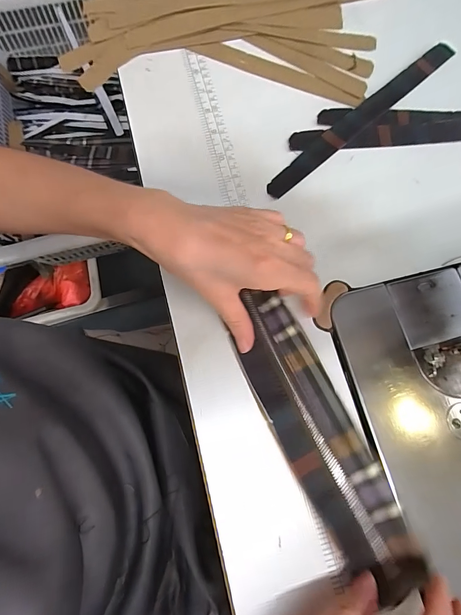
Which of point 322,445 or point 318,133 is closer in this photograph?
point 322,445

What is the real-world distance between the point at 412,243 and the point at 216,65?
0.259 metres

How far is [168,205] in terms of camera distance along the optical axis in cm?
22.5

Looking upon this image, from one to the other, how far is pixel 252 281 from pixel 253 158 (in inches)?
5.97

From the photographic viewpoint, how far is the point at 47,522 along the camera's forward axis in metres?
0.185

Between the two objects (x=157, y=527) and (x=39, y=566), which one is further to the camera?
(x=157, y=527)

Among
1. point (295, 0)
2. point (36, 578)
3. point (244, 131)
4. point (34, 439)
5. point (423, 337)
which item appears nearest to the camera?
point (36, 578)

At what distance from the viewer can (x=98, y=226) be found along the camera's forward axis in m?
0.231

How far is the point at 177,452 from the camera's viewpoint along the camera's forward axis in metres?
0.351

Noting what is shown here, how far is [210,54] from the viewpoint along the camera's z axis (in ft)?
1.145

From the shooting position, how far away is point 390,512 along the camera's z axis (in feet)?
0.783

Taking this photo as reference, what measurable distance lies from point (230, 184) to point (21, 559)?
28.8cm

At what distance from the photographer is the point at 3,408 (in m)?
0.193

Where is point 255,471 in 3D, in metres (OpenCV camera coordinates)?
(0.018, 0.117, 0.255)

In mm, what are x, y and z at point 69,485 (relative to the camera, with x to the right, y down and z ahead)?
(-96, 106, 213)

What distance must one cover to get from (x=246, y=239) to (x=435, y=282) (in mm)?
175

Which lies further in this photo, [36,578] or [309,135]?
[309,135]

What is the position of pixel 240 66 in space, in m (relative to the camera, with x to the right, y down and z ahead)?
(0.010, -0.248, 0.349)

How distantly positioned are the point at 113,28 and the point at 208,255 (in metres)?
0.299

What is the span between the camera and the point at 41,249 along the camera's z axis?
0.413 meters

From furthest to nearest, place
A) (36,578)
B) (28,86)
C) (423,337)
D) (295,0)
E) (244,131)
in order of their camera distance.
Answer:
(28,86) > (295,0) > (244,131) > (423,337) > (36,578)

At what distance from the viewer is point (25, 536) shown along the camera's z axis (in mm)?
169

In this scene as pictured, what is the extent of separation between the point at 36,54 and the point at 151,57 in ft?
1.327
